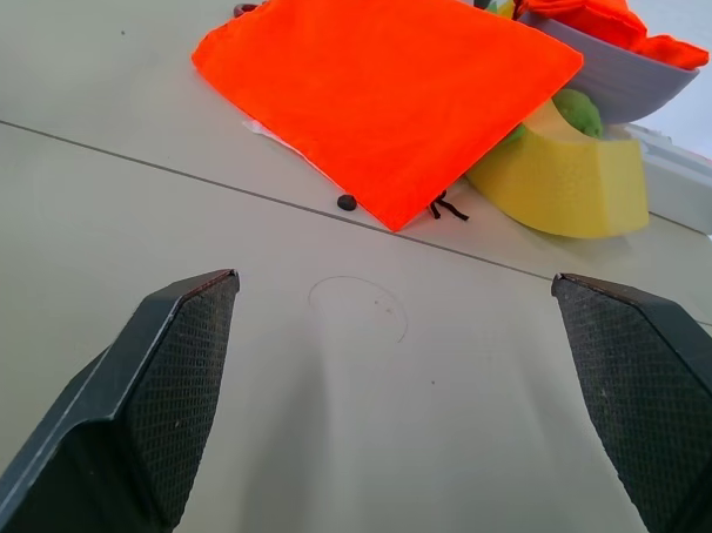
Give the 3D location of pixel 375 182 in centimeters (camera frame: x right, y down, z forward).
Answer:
(1.1, -4.5, 25.1)

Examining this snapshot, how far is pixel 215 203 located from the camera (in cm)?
20.8

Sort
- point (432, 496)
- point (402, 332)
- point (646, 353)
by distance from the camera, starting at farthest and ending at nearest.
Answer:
1. point (402, 332)
2. point (432, 496)
3. point (646, 353)

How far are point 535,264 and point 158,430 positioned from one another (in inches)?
9.00

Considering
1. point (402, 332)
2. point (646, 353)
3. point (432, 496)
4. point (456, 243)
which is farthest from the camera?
point (456, 243)

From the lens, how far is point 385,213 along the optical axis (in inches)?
9.53

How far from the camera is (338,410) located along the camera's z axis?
0.471ft

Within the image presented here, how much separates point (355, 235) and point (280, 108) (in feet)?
0.359

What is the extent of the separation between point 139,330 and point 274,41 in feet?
0.956

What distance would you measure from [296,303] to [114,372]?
0.115 meters

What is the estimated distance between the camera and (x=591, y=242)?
0.297 m

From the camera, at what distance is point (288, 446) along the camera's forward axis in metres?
0.129

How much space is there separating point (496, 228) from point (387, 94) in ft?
0.337

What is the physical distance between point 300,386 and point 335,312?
39mm

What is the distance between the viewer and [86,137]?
0.214m

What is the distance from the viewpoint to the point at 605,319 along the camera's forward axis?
0.081m

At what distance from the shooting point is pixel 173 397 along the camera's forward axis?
6.8 cm

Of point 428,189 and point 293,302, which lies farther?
point 428,189

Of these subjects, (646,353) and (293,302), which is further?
(293,302)

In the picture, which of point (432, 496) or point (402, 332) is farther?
point (402, 332)

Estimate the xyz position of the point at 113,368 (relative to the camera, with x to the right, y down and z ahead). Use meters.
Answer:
(-0.032, 0.013, 0.060)

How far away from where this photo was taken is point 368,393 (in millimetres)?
152

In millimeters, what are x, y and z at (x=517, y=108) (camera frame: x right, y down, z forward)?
(93, -91, 266)
